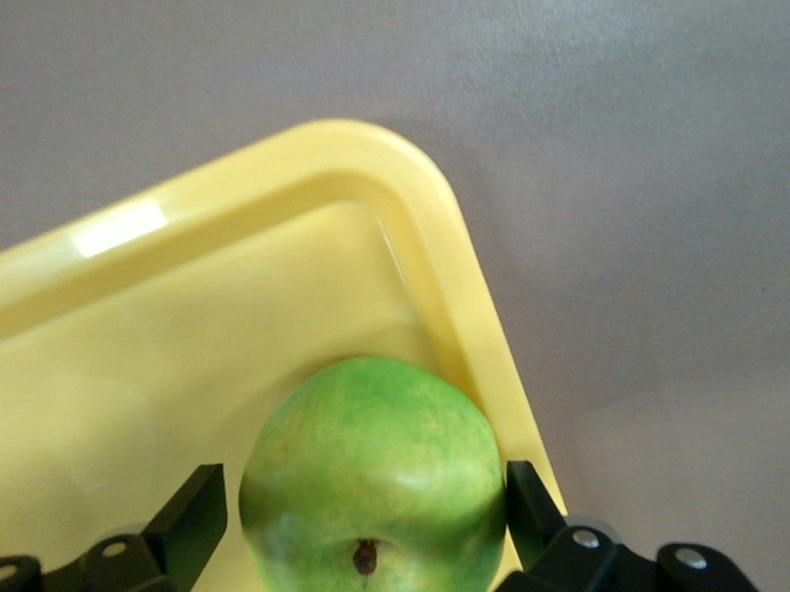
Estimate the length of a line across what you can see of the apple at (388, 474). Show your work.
Real size ≈ 7.3 cm
Edge pixels: (245, 474), (501, 474)
Apparent size = 501 − 245 = 256 px
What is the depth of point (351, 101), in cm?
16.3
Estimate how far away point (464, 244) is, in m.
0.144
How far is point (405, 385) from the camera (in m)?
0.138
